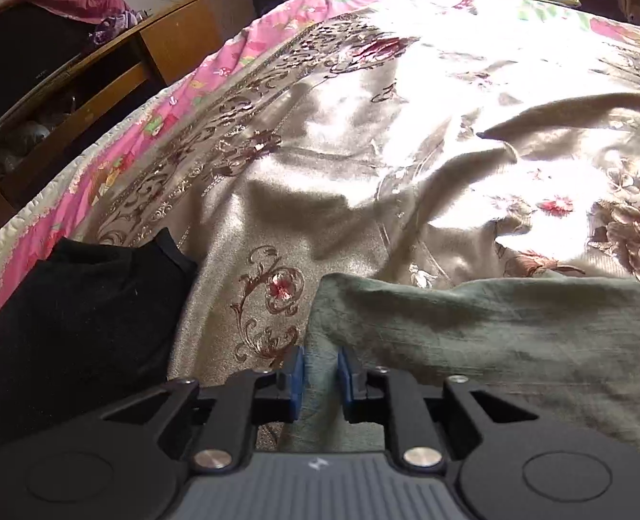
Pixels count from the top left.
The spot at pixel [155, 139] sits 491 mm from the camera.
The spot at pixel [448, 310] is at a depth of 163 mm.
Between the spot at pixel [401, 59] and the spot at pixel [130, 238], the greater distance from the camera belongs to the spot at pixel [401, 59].
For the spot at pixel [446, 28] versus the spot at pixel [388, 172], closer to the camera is the spot at pixel [388, 172].
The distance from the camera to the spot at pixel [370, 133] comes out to 341 mm.
